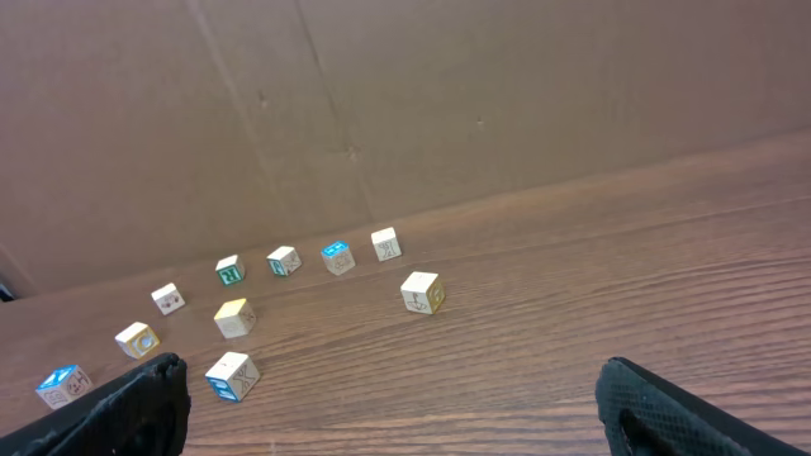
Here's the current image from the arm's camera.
[request] narrower than 2.5 inches, the pale block located at (x=232, y=378)? (yes/no)
[reply] yes
